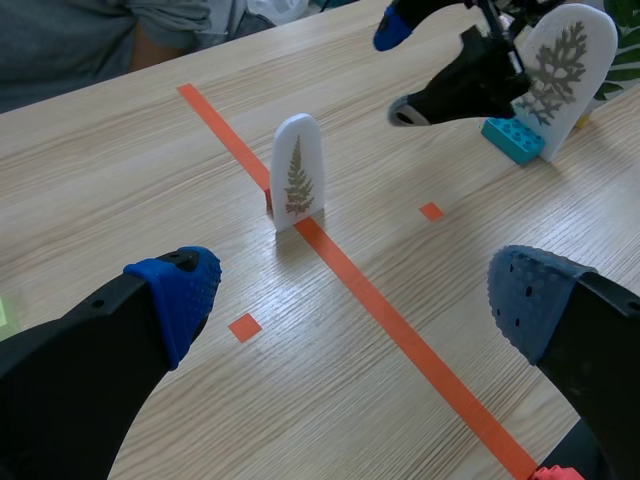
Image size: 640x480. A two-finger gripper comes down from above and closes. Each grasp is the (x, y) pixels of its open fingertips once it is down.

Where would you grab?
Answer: [[257, 177], [325, 126]]

